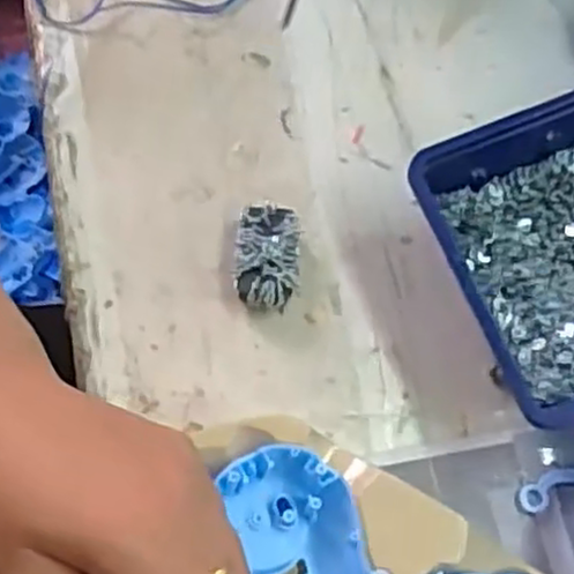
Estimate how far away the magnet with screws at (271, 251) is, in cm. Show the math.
Edges: (269, 202), (264, 311)
True size ≈ 5.5 cm
Size in the image = √((269 − 264)² + (311 − 202)²) = 109 px
Focal length ≈ 830 px
Depth = focal length × true size / size in the image = 830 × 5.5 / 109 = 41.9 cm
